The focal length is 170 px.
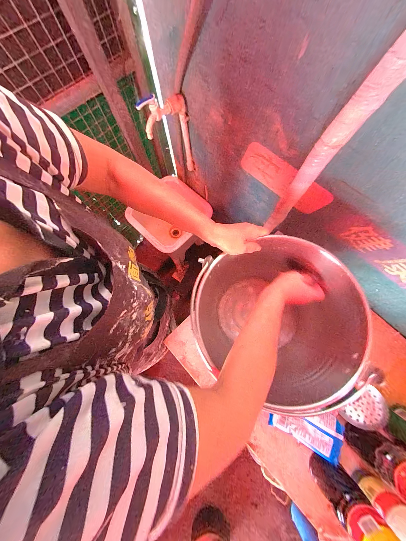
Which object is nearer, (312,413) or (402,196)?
(312,413)

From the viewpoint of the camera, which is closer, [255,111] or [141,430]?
[141,430]

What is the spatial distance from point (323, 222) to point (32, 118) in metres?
0.582

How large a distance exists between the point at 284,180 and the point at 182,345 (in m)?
0.569

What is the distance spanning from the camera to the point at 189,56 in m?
0.430

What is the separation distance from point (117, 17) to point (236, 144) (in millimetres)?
455

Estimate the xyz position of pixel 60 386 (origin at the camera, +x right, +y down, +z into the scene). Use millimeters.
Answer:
(-101, 82, 123)

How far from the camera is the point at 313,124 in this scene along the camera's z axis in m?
0.337

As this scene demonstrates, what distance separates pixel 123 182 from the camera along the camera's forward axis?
0.298 m

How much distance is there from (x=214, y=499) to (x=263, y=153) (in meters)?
1.697

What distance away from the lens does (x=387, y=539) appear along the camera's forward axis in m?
0.304

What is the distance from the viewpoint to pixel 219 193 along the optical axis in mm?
736

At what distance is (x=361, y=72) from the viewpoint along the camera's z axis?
0.830 feet

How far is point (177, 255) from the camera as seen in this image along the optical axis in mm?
1142

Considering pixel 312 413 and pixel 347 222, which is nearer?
pixel 312 413

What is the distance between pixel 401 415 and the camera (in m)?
0.473

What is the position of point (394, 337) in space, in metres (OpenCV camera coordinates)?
(0.589, 0.207, 0.536)

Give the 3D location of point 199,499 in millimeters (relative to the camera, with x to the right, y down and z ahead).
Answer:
(-22, 1370, 1041)

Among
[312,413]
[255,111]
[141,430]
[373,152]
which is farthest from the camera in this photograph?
[255,111]

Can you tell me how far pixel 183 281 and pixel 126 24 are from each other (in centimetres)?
103.3

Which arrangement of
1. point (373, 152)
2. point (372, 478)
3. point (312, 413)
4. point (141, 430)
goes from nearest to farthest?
point (141, 430) → point (312, 413) → point (373, 152) → point (372, 478)

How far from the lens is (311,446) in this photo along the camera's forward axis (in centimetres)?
46.5

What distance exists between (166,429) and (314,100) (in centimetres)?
51.5
